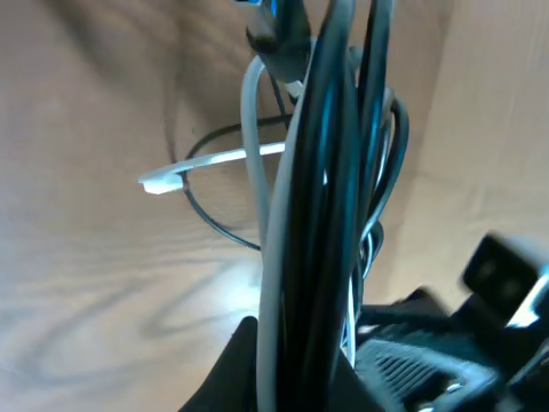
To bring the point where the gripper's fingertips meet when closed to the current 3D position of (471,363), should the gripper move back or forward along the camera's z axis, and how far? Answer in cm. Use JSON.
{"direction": "forward", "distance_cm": 10.2}

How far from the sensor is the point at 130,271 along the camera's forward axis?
286mm

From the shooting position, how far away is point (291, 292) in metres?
0.065

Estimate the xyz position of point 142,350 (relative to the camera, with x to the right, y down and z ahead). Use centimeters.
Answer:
(-11.0, 12.1, 31.3)

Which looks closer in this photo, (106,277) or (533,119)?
(106,277)

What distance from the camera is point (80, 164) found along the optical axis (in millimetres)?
234

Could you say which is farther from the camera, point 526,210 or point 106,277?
point 526,210

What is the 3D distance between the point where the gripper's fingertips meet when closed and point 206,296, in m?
0.283

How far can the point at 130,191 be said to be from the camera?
0.881 feet

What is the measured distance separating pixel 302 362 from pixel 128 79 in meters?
0.235

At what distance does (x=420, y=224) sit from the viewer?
2.893 feet

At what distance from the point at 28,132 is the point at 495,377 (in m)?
0.296

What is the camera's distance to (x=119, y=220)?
267 millimetres

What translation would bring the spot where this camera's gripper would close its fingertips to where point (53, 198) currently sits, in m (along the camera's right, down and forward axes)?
(-0.135, -0.038, 0.131)

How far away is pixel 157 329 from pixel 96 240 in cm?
10.7

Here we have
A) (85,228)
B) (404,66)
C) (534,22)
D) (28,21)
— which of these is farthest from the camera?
(534,22)

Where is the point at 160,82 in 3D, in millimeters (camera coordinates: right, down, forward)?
(-80, -87, 266)

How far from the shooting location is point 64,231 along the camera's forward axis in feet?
0.778

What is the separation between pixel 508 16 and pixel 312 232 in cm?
93.3

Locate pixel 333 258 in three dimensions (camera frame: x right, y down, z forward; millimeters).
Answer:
(10, 9, 64)

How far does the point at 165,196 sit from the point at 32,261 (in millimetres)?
99

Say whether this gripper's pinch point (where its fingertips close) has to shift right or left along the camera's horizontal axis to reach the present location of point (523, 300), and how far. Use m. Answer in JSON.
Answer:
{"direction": "right", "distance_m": 0.139}

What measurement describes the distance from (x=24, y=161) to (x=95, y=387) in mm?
179

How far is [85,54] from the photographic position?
221 millimetres

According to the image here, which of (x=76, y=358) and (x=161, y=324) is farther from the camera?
(x=161, y=324)

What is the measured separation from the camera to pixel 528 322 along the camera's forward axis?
20.7 cm

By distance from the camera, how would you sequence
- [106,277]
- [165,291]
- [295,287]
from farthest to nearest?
[165,291]
[106,277]
[295,287]
